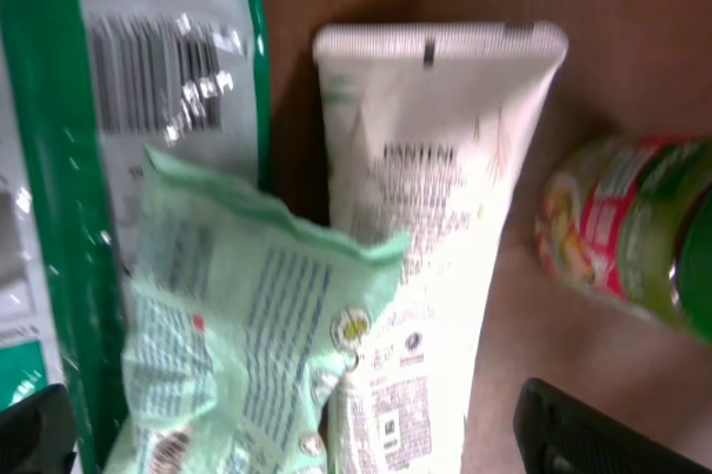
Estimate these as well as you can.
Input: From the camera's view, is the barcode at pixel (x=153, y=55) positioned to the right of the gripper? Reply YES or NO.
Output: NO
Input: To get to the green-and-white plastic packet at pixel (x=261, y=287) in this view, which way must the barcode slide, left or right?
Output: right
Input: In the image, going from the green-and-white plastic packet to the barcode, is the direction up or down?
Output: up
